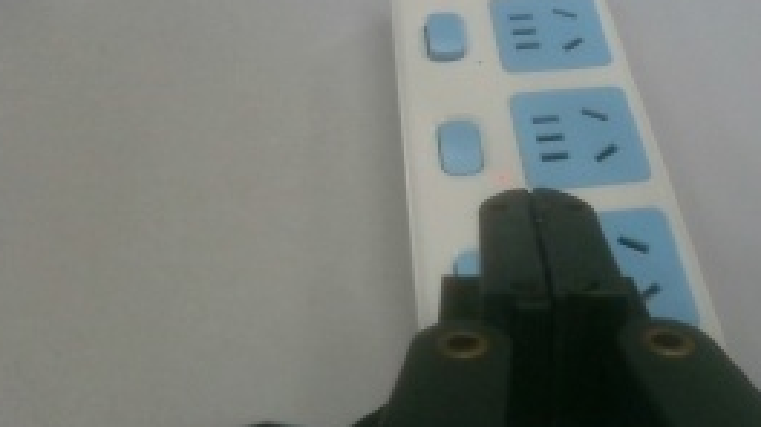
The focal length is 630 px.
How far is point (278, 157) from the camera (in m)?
0.206
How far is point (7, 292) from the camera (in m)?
0.178
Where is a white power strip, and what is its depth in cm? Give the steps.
Position in the image: (520, 102)
Edge pixels: (404, 155), (654, 133)
Apparent size = √((654 - 404)² + (155 - 133)²) = 251 px
Physical size ≈ 7.1 cm
Depth = focal length · physical size / apparent size = 630 · 7.1 / 251 = 17.8 cm
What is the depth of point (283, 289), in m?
0.181
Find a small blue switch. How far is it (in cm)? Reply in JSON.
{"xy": [442, 24], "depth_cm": 19.7}
